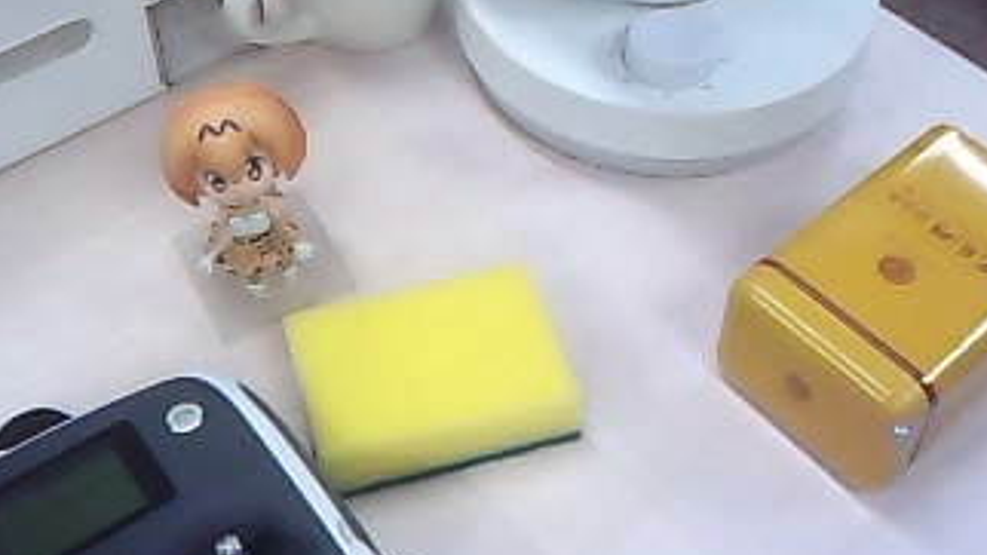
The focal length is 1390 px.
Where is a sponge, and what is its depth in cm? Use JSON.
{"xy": [439, 375], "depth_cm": 52.9}
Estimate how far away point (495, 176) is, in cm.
64.4
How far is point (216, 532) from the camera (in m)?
0.456
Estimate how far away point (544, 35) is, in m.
0.636
